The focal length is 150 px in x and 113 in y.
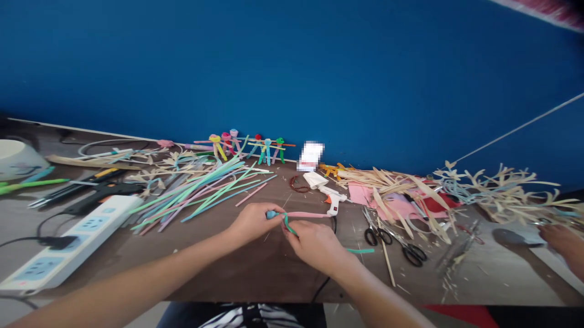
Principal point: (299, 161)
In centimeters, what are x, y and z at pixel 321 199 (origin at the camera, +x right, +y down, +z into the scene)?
(7.1, 16.4, 48.0)

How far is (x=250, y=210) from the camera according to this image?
0.273m

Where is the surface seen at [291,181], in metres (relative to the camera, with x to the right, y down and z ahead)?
(-0.027, 0.090, 0.521)

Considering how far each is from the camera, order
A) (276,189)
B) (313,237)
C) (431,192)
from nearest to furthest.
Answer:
(313,237) < (276,189) < (431,192)

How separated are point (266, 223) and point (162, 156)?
0.476m

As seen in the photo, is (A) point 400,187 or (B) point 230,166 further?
(A) point 400,187

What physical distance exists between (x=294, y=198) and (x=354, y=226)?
20.5cm

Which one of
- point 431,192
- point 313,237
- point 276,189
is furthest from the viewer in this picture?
point 431,192

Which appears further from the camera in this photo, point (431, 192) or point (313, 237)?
point (431, 192)

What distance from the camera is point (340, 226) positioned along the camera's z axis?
42.6 cm

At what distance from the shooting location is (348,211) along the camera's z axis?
0.470 metres

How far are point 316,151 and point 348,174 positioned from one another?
19.2cm

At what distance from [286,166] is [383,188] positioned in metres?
0.386

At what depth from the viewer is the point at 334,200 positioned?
469 mm

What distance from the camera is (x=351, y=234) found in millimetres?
411

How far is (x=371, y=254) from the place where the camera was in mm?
380

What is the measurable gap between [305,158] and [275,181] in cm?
15.3

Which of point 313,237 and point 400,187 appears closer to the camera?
point 313,237

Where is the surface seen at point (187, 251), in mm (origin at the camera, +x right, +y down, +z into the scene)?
(-166, 177, 219)

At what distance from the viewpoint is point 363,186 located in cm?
57.3

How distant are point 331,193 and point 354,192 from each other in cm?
11.0

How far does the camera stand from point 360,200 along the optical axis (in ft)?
1.673

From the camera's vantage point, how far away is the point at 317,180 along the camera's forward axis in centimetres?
51.3
